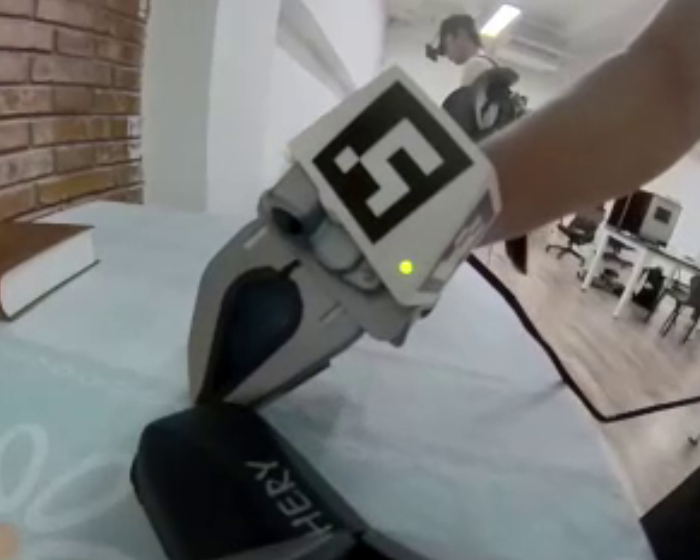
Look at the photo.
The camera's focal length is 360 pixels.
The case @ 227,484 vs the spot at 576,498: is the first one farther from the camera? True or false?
false
